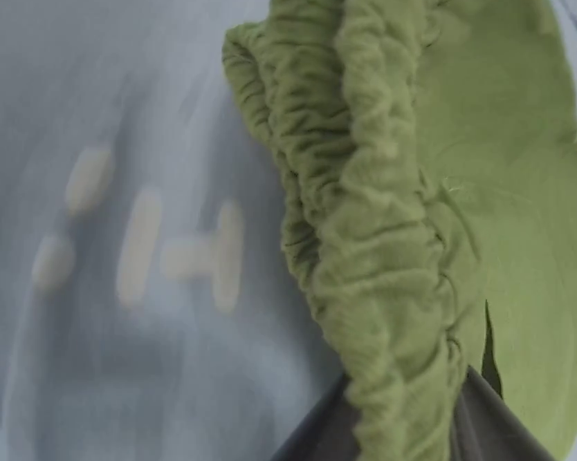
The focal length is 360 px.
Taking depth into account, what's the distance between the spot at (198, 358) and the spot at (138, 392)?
1.8 centimetres

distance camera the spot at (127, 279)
8.8 centimetres

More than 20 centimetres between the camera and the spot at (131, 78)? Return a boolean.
False

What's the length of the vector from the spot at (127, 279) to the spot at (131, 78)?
4.9 centimetres

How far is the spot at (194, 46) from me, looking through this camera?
9.8 centimetres

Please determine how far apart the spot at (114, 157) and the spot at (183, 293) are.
3.7 centimetres

